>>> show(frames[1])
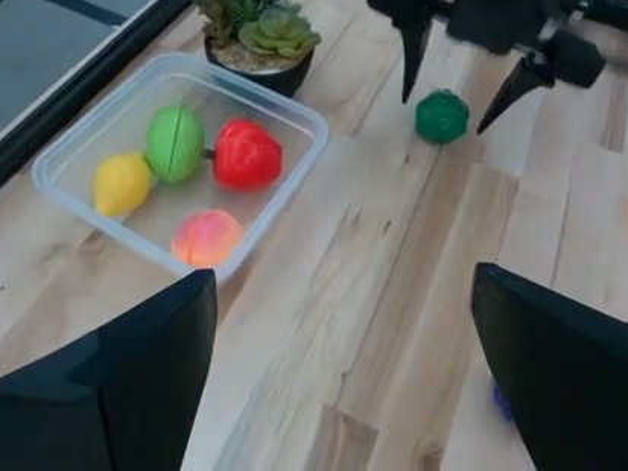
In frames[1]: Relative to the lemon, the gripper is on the right.
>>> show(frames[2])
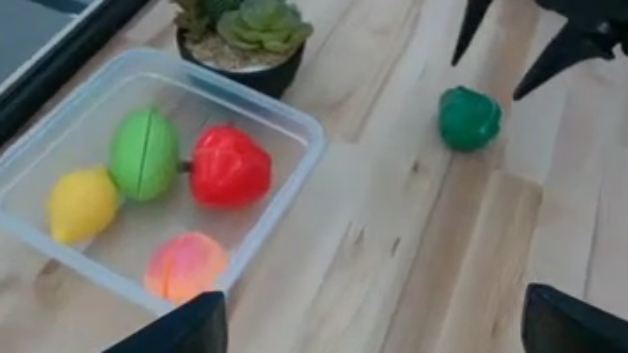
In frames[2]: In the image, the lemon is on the left.
